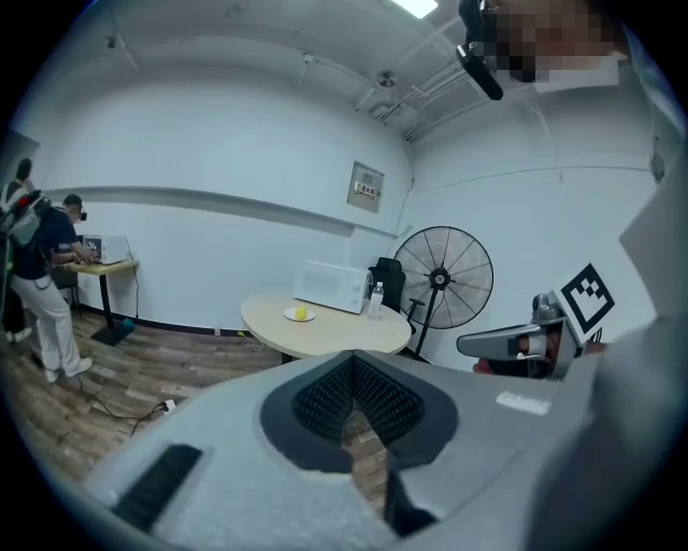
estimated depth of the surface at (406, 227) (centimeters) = 206.8
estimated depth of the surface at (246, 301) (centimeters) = 82.4
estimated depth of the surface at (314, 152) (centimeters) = 150.5
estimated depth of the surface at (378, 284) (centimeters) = 88.9
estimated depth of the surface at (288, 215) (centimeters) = 166.7
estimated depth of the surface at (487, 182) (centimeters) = 119.1
